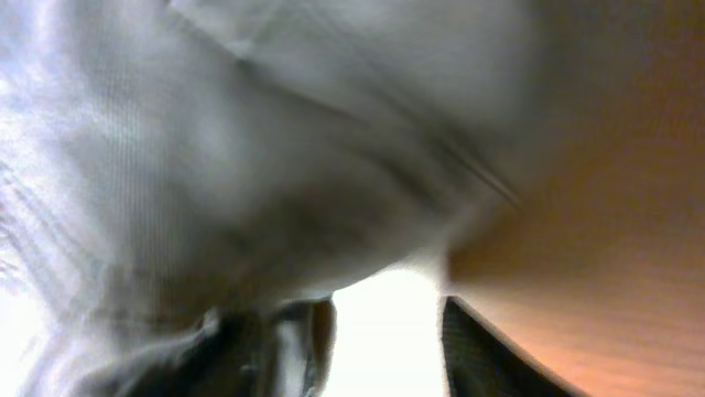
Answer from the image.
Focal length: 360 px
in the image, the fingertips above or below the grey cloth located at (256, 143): below
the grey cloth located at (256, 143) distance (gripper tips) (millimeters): 60
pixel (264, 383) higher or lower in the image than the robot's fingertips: lower
